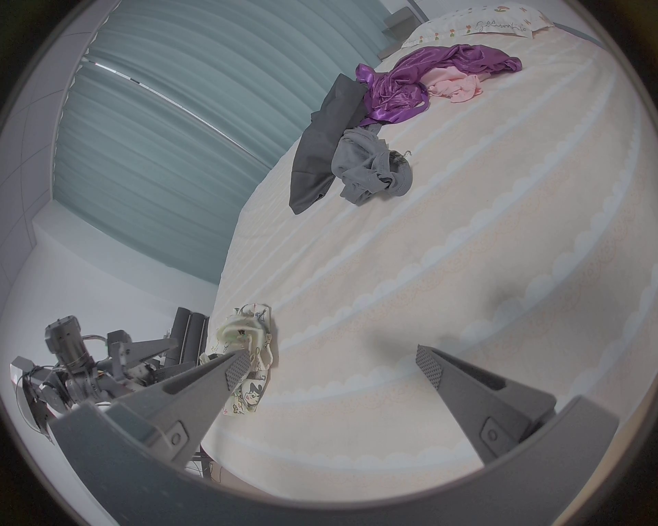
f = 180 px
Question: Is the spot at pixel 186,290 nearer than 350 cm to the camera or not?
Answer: yes

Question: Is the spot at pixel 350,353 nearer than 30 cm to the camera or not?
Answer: yes

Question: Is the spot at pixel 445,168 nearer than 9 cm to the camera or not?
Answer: no

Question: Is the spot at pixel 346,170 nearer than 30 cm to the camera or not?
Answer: yes

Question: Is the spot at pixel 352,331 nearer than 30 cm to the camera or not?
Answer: yes

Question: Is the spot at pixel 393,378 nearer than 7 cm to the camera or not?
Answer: no

